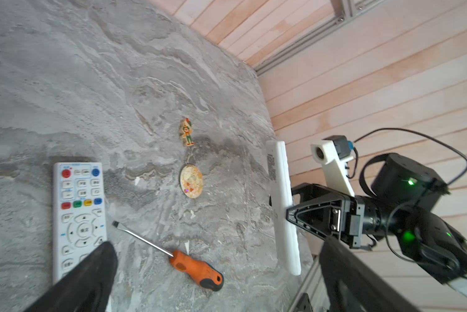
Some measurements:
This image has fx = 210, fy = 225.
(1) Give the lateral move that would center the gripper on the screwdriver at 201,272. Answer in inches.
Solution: left by 0.8
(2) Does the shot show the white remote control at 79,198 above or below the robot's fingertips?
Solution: above
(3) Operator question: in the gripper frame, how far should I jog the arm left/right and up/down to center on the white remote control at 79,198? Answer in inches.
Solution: left by 5.9, down by 3.1
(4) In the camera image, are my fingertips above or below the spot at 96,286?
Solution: above
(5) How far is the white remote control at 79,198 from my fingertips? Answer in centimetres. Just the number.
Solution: 20.6
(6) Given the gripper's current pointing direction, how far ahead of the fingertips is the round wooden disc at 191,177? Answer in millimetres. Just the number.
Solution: 250
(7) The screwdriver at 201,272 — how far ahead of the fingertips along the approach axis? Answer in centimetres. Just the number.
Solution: 13.2
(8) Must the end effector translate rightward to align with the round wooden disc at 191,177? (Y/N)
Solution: N
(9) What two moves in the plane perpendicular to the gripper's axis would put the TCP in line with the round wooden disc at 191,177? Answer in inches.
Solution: left by 1.7, down by 6.2
